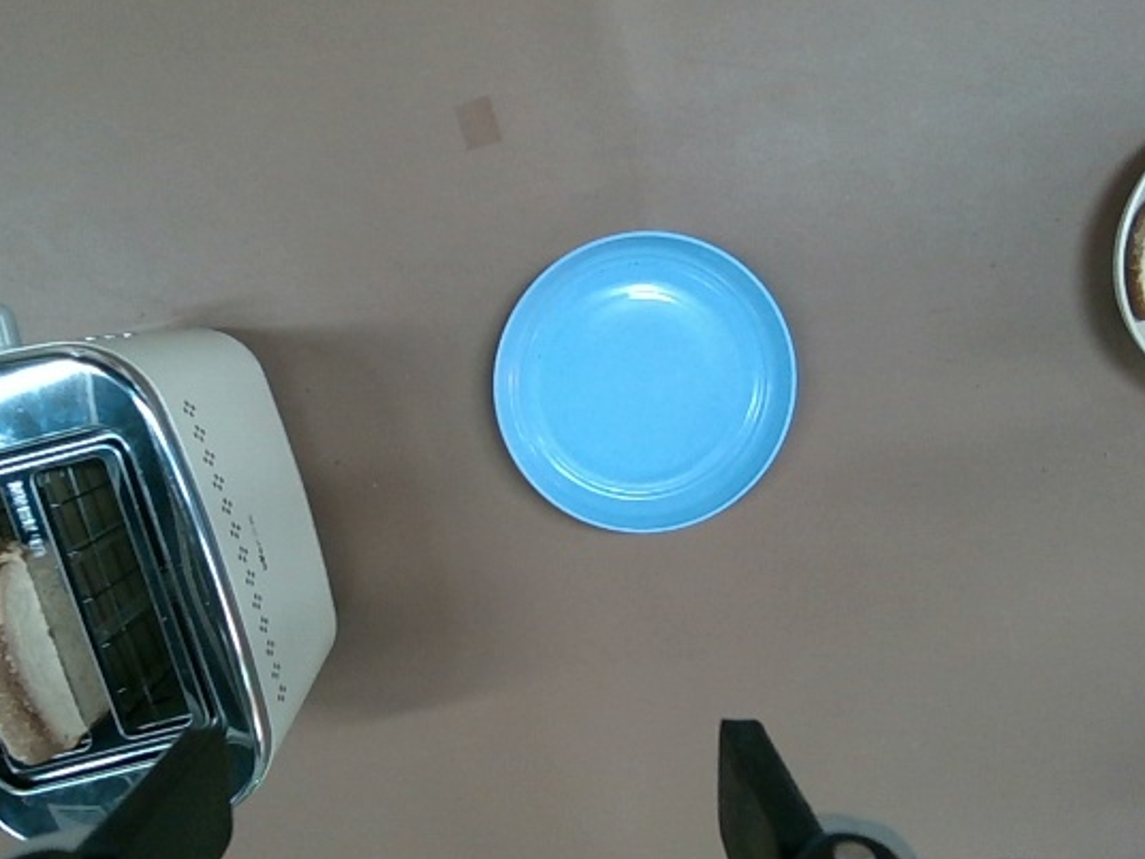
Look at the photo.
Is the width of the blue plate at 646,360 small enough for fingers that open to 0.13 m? no
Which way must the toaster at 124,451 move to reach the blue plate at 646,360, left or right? right
